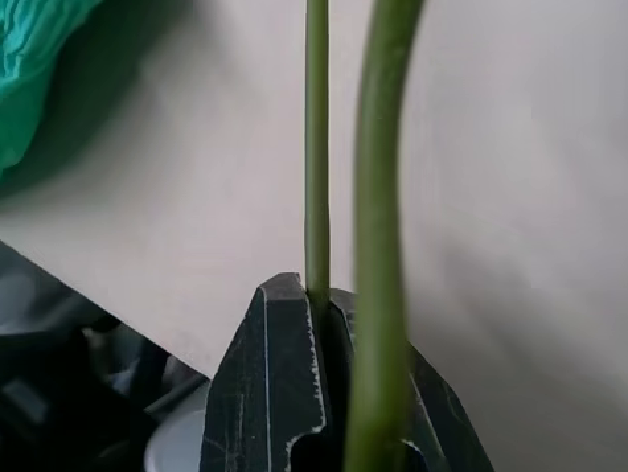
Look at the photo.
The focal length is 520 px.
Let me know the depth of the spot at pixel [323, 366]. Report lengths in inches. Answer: about 2.5in
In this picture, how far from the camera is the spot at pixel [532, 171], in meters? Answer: about 0.111m
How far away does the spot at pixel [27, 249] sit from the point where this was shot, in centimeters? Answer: about 21.1cm
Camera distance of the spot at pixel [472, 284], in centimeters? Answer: about 11.2cm
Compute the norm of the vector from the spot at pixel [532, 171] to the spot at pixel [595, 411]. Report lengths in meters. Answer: about 0.048m
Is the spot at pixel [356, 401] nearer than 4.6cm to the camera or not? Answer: no
